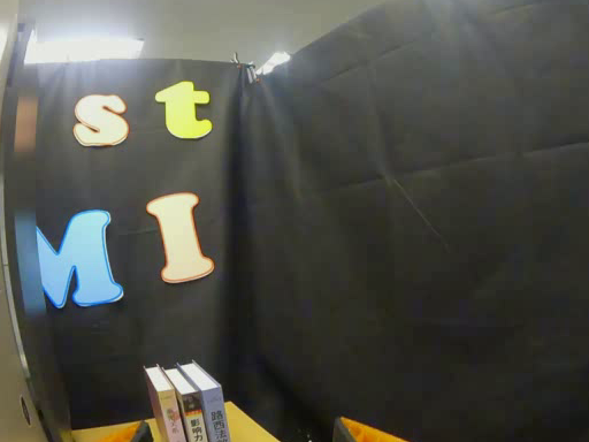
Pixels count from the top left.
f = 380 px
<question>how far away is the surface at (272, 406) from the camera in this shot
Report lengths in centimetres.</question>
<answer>99.0cm</answer>
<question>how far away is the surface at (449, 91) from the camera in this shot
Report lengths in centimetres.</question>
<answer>70.3cm</answer>
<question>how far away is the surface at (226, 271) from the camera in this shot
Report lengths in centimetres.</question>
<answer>106.1cm</answer>
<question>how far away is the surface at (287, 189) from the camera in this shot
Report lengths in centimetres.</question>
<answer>105.2cm</answer>
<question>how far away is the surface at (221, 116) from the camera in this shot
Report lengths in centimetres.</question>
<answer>121.6cm</answer>
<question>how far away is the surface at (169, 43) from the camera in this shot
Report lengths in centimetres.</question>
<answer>250.7cm</answer>
